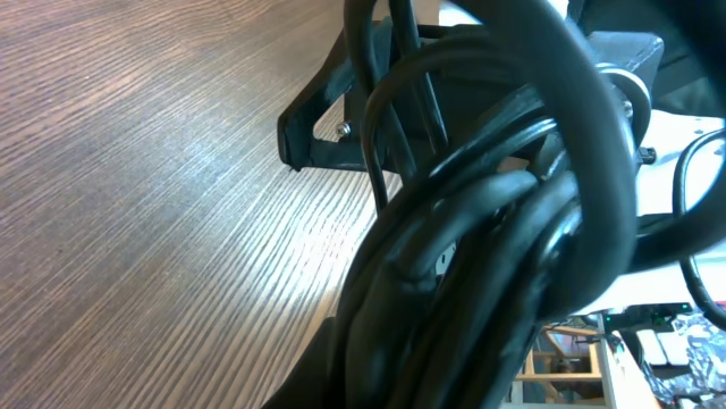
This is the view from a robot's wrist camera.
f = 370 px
The nearer to the camera, of pixel column 190, row 236 and pixel column 473, row 255, is pixel column 473, row 255.
The nearer to the camera, of pixel column 161, row 39 and pixel column 373, row 249, is pixel column 373, row 249.
Going straight from pixel column 161, row 39 to pixel column 471, row 297 covers 12.3 inches.
Pixel column 471, row 297 has a depth from the camera of 2.8 inches.
Pixel column 425, row 325 has a depth from the camera of 2.9 inches.
Pixel column 531, row 238 lies at roughly 2.9 inches from the camera.
